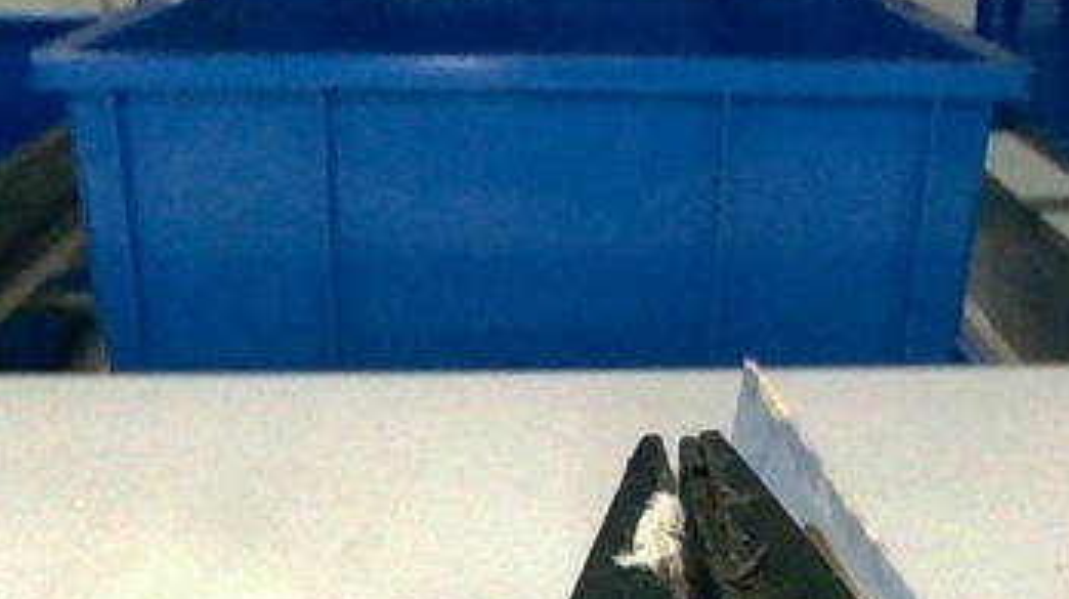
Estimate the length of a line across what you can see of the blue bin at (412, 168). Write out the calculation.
Actual size ≈ 43.2 cm
Endpoints: (82, 173), (982, 162)
Apparent size = √((982 − 82)² + (173 − 162)²) = 900 px
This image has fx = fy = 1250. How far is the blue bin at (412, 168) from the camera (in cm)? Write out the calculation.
Depth = focal length × actual size / apparent size = 1250 × 43.2 / 900 = 60.0 cm
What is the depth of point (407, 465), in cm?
50.3
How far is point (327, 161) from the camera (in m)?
0.590
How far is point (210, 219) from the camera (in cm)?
60.2
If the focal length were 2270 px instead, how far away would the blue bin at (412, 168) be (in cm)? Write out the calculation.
Depth = focal length × actual size / apparent size = 2270 × 43.2 / 900 = 109.0 cm
